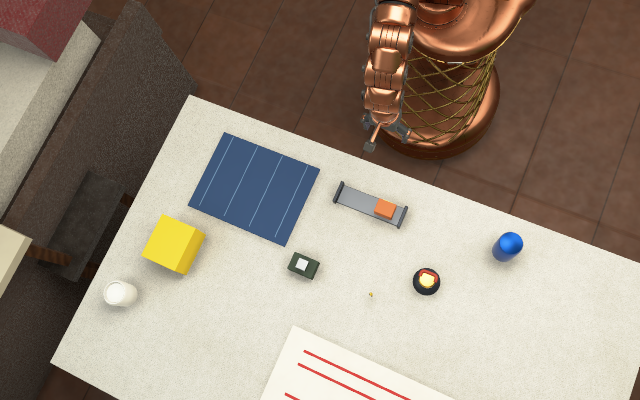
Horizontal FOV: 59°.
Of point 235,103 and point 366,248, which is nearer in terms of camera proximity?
point 366,248

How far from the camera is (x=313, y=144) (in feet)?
5.942

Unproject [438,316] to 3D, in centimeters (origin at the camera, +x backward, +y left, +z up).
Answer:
(-162.1, -33.9, -33.4)

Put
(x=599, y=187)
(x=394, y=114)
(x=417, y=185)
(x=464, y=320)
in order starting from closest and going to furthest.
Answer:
1. (x=394, y=114)
2. (x=464, y=320)
3. (x=417, y=185)
4. (x=599, y=187)

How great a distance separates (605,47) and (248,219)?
1826mm

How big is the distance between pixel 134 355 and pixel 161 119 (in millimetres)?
1194

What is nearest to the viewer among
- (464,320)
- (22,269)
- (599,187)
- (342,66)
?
(464,320)

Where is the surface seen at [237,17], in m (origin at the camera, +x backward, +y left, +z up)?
(-2.818, 0.411, 0.909)

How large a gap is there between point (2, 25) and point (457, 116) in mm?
1673

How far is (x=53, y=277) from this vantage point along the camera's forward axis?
2.251 m

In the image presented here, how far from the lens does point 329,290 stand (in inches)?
66.26

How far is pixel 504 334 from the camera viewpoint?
1.584 meters

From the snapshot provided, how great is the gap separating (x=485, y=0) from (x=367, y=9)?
107.7cm

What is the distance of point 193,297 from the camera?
1.734 metres

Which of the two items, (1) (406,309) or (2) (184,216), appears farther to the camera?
(2) (184,216)

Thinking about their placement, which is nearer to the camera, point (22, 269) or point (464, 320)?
point (464, 320)

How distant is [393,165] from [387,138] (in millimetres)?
137

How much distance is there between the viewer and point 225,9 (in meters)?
2.840

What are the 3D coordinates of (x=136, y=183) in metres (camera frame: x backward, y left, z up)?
(-2.558, 0.829, 0.075)

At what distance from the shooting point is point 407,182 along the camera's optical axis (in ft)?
5.696

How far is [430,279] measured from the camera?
1590 mm

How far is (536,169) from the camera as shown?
241.6 cm

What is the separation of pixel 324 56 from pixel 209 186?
1.152 m
